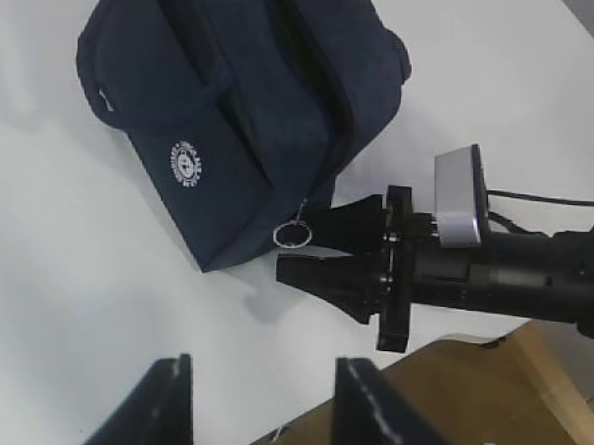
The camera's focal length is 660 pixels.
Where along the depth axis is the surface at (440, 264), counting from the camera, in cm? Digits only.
39.3

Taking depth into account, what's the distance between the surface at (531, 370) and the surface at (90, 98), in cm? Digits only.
158.7

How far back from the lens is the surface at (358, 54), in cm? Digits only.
40.4

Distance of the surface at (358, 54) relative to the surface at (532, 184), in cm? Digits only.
37.3

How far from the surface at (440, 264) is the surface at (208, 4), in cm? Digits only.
20.6

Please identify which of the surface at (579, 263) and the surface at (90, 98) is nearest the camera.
surface at (579, 263)

